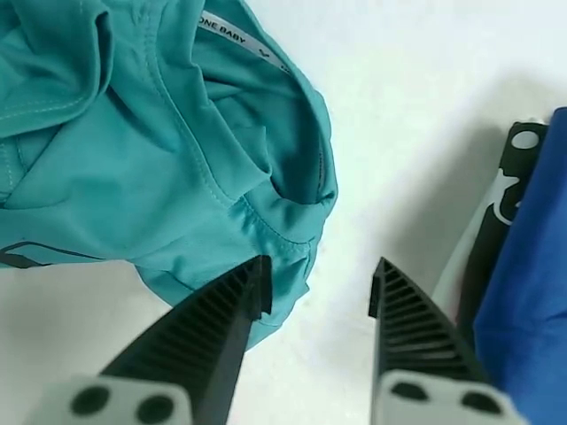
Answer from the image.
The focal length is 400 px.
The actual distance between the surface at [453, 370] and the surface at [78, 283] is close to 20.9 centimetres.
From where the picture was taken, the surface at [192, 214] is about 19.4 centimetres away.
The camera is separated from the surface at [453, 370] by 8.0 centimetres.
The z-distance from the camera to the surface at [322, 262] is 22.5 centimetres.
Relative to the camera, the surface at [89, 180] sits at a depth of 18.4 centimetres.
